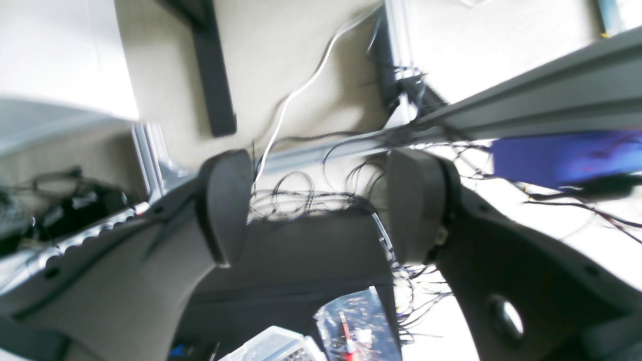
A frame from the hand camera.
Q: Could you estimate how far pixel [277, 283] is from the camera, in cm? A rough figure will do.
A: 40 centimeters
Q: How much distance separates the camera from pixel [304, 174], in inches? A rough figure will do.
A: 22 inches
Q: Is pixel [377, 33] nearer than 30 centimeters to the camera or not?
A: Nope
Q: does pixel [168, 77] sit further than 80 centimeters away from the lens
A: Nope
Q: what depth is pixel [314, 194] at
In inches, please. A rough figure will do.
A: 22 inches
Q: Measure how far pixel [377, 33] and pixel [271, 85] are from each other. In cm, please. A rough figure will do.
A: 22 centimeters
